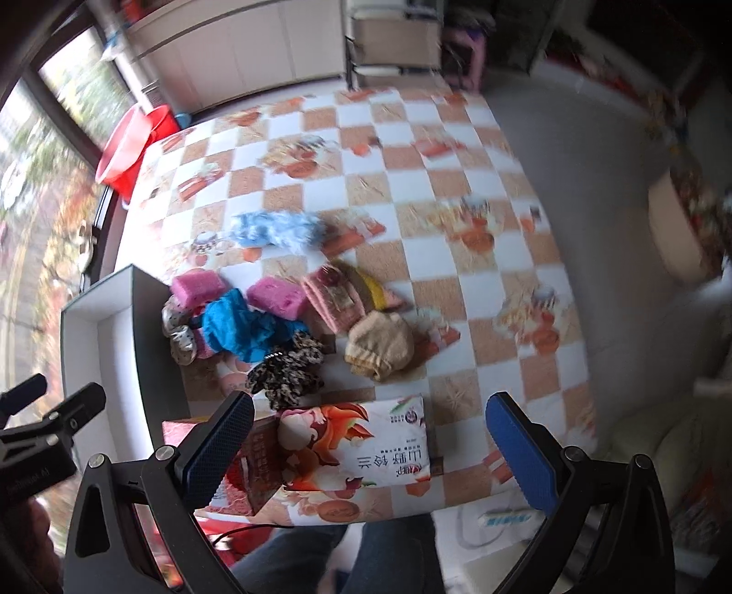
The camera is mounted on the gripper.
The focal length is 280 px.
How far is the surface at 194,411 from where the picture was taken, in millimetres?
333 mm

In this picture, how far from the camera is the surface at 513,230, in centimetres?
40.0 cm

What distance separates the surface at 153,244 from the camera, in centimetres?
40.4 cm

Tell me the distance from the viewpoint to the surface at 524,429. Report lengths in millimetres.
78 mm

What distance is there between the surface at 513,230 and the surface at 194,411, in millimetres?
561 mm

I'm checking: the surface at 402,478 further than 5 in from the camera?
Yep

